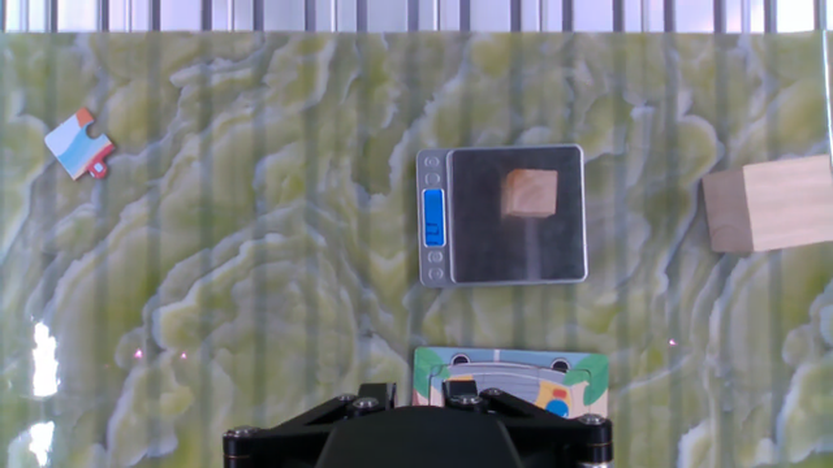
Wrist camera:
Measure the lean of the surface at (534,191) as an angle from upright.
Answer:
84°
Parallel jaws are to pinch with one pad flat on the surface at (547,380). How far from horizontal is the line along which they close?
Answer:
88°
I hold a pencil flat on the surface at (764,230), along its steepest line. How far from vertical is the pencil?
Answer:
89°
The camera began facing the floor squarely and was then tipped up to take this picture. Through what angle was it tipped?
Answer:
2°
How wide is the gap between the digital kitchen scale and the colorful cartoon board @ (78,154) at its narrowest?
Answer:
0.234 metres
